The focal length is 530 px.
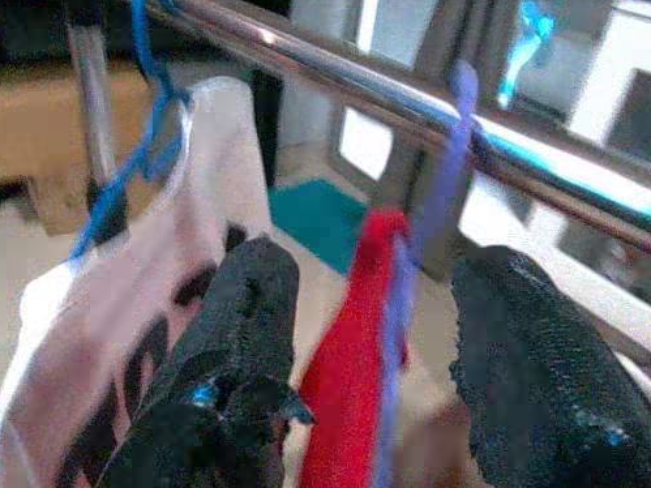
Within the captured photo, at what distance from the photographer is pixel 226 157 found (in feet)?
1.292

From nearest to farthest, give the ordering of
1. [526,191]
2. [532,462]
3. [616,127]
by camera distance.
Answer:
[532,462] → [526,191] → [616,127]

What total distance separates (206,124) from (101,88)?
0.110 m

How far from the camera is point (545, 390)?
0.065 m

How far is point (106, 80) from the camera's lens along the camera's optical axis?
406 millimetres

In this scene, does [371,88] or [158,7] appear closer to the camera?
[371,88]

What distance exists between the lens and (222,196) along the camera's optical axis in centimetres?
39.6

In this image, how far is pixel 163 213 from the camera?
0.329 m

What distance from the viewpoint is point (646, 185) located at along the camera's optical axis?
0.131 m

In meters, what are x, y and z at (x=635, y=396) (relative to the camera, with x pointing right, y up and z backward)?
(0.038, -0.019, -0.063)

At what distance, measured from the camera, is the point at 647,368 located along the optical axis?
0.830 metres

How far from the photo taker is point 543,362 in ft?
0.219

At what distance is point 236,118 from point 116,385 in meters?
0.207

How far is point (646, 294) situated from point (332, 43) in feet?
3.050

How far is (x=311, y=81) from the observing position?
0.199 metres

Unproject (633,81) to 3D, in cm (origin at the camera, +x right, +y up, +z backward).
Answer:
(45.0, 23.8, -75.0)

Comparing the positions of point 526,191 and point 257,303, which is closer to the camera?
point 257,303

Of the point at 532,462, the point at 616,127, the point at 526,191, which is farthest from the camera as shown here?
the point at 616,127

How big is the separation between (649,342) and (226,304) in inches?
35.86

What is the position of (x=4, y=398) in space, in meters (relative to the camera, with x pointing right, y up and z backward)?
(-0.131, -0.063, -0.219)

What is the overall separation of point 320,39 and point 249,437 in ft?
0.546

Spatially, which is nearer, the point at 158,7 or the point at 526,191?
the point at 526,191
